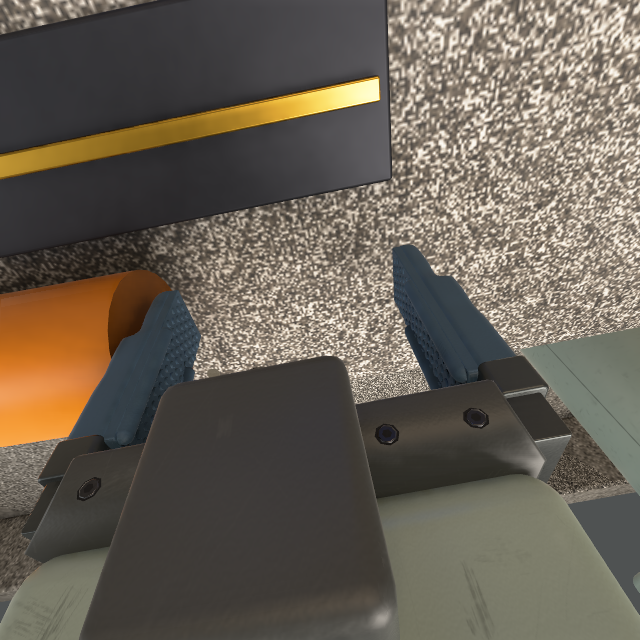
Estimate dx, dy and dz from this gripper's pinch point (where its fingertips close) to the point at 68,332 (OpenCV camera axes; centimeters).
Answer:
(-7.7, 1.6, -3.5)

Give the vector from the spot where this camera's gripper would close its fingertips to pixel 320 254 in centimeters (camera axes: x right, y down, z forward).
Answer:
(1.4, -2.1, 1.5)

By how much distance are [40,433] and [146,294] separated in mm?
68

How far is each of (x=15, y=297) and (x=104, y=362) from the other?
0.181ft

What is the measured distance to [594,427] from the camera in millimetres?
686

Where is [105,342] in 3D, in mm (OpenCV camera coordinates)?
(-76, 8, 120)

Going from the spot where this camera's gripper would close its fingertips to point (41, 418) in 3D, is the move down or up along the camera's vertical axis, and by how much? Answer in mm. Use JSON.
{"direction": "down", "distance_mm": 49}

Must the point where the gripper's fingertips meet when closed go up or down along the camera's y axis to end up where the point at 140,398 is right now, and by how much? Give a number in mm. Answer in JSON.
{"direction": "down", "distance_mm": 36}

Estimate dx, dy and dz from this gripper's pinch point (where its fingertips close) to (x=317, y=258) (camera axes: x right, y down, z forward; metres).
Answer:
(0.012, -0.019, 0.016)

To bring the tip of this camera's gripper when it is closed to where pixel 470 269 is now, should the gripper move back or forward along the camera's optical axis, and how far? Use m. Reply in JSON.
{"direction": "forward", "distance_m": 0.029}

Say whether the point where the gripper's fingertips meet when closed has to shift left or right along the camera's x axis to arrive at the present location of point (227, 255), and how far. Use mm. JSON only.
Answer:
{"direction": "left", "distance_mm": 32}

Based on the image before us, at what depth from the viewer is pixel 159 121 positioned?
123mm

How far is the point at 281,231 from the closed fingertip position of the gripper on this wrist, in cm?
3.1

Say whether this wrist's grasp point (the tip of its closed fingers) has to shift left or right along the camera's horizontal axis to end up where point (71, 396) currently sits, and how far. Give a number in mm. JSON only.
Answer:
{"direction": "left", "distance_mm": 77}

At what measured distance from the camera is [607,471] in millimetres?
1489

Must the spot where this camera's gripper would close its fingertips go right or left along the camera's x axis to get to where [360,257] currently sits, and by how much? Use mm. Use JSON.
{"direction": "right", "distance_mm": 34}

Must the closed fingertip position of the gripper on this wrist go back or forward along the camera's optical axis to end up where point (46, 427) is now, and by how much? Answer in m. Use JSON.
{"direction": "back", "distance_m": 0.024}

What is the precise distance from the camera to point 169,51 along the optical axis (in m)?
0.115

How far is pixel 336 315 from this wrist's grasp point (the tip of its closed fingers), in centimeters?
4.7
